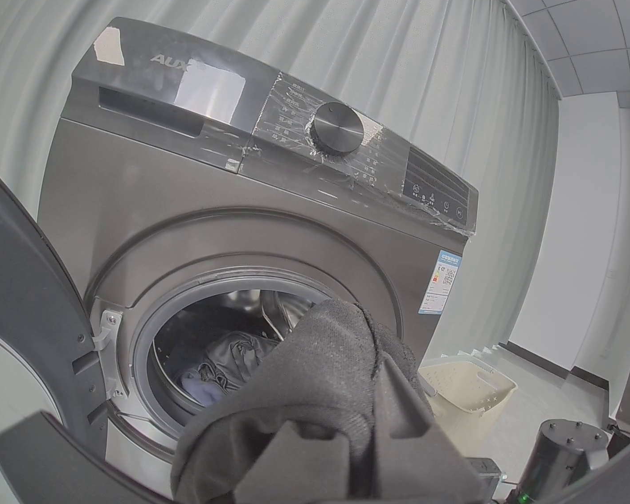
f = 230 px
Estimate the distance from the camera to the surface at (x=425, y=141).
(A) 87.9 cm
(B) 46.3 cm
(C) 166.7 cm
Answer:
A
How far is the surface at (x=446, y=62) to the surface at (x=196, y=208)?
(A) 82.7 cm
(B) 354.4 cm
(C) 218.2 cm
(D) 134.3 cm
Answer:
D
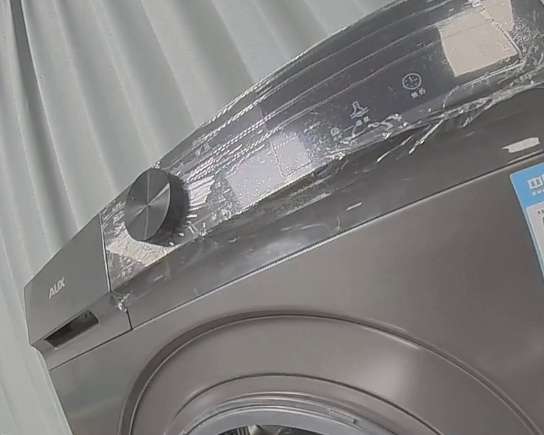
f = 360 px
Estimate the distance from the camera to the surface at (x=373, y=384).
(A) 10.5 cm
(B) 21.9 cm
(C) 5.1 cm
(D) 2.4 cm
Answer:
B
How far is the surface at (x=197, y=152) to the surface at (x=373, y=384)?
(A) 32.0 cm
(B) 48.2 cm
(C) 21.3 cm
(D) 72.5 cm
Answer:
C
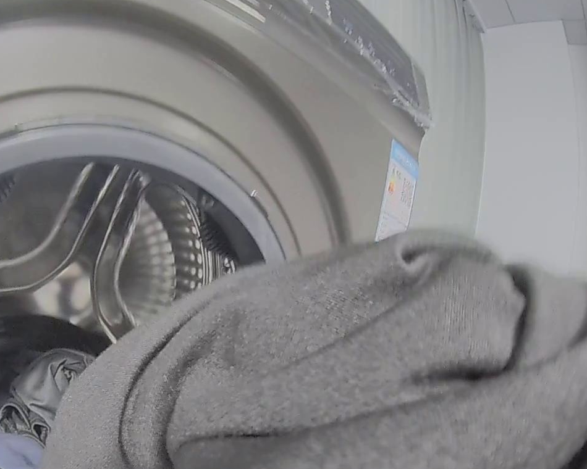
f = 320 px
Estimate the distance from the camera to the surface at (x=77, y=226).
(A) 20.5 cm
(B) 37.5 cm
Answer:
B
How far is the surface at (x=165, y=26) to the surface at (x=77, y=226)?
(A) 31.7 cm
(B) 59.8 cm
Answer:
A
